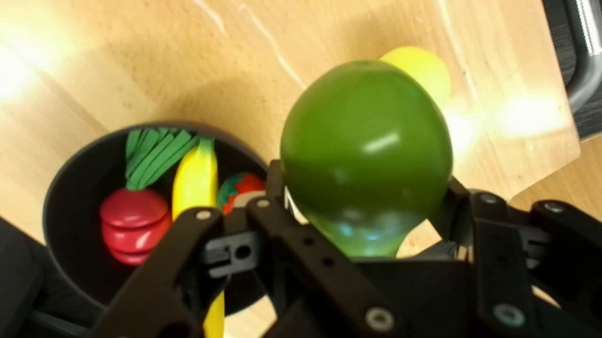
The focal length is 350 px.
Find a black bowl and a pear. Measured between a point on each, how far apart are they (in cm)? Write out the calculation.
Black bowl: at (78, 202), depth ≈ 24.9 cm
Pear: at (367, 141), depth ≈ 12.9 cm
Difference in the image plane ≈ 18.8 cm
Depth difference = 24.9 - 12.9 = 12.0 cm
Distance = sqrt(difference in the image plane^2 + depth difference^2) = sqrt(18.8^2 + 12.0^2) = 22.3 cm
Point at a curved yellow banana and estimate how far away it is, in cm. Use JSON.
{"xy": [195, 183], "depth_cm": 25.2}
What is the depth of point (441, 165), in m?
0.14
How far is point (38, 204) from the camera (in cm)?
29.0
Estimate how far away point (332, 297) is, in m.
0.07
